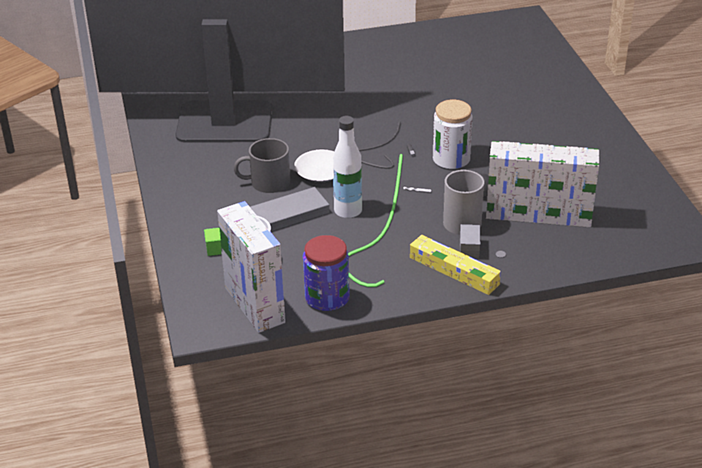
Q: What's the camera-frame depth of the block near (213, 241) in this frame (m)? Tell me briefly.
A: Roughly 2.58 m from the viewpoint.
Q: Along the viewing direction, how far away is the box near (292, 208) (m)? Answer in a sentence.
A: It's about 2.68 m away.
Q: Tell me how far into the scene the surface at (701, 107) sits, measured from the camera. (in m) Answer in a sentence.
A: I'd estimate 4.45 m.
